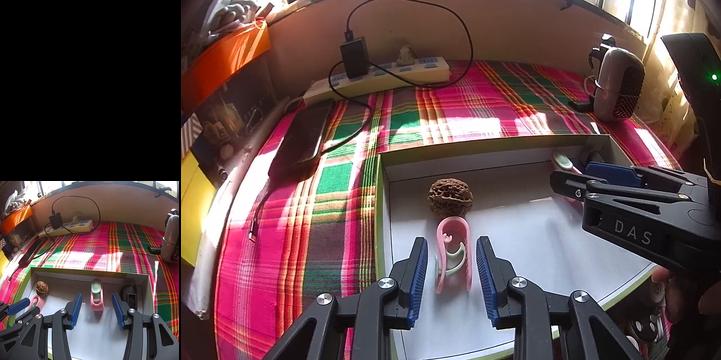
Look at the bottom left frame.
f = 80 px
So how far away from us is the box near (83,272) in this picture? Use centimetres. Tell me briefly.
In this image, the depth of the box near (83,272) is roughly 13.9 centimetres.
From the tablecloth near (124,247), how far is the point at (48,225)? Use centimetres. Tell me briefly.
The tablecloth near (124,247) and the point at (48,225) sit about 46.2 centimetres from each other.
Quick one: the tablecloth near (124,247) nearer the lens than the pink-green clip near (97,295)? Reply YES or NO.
NO.
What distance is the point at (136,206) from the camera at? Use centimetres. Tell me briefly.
In this image, the depth of the point at (136,206) is roughly 24.6 centimetres.
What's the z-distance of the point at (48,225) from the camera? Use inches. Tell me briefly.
The range from the camera to the point at (48,225) is 16.6 inches.
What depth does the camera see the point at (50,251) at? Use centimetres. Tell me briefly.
The range from the camera to the point at (50,251) is 25.1 centimetres.
